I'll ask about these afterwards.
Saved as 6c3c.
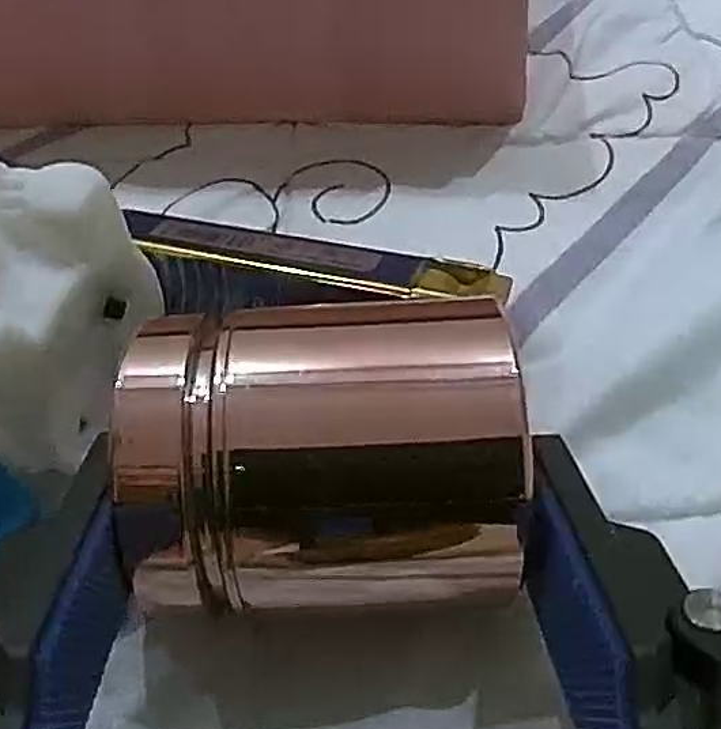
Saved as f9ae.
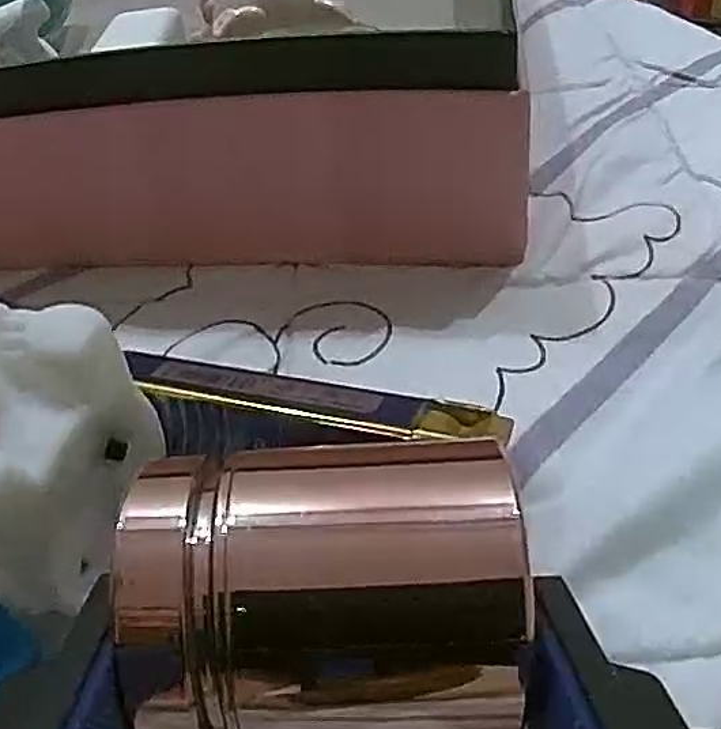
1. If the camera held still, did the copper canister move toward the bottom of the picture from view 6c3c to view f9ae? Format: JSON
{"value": "yes"}
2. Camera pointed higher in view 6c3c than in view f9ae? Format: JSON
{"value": "no"}
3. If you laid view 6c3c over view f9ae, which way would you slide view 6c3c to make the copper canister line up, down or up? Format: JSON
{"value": "down"}
